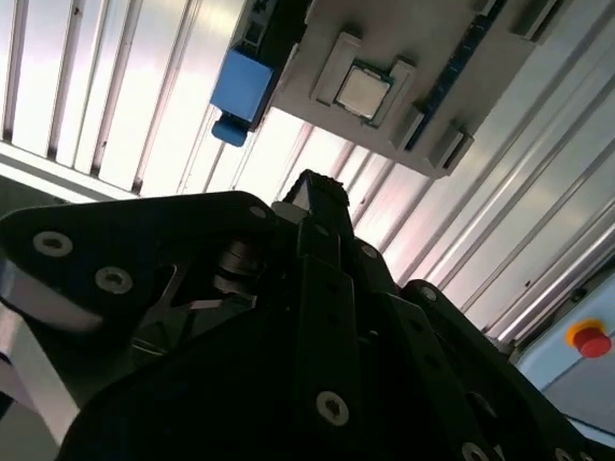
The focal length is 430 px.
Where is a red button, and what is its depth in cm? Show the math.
Position in the image: (591, 343)
Endpoints: (580, 331), (604, 354)
Size in the image = √((604 − 580)² + (354 − 331)²) = 33 px
Real size ≈ 3.0 cm
Distance = focal length × real size ÷ size in the image = 430 × 3.0 ÷ 33 = 39.1 cm
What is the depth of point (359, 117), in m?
0.345
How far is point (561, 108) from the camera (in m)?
0.345
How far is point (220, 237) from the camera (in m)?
0.100
